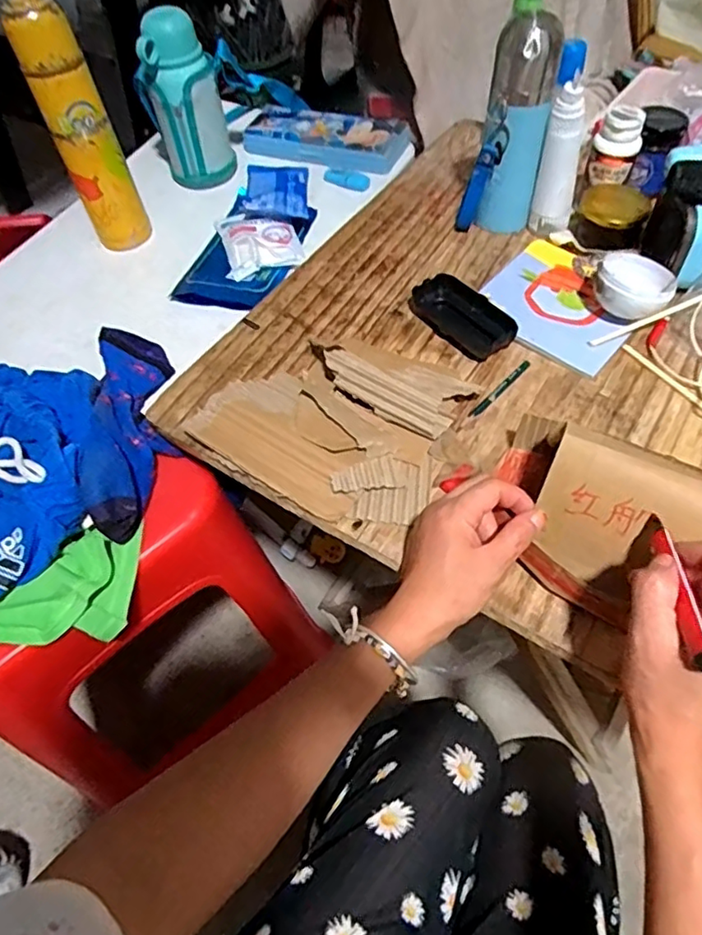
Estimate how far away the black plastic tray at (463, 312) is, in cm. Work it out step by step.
Edges: (418, 284), (505, 348)
Actual size across the line of sight: about 10.6 cm
Size in the image = sqrt((505 - 418)^2 + (348 - 284)^2) = 108 px
Focal length: about 600 px
Depth = focal length * actual size / size in the image = 600 * 10.6 / 108 = 58.9 cm
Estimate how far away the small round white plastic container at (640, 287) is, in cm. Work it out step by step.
Edges: (593, 286), (677, 286)
Actual size across the line of sight: about 8.0 cm
Size in the image = 677 - 593 = 84 px
Depth = focal length * actual size / size in the image = 600 * 8.0 / 84 = 57.1 cm
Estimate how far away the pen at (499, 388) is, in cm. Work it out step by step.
Edges: (470, 417), (529, 361)
Actual size across the line of sight: about 7.3 cm
Size in the image = sqrt((529 - 470)^2 + (417 - 361)^2) = 81 px
Depth = focal length * actual size / size in the image = 600 * 7.3 / 81 = 54.1 cm
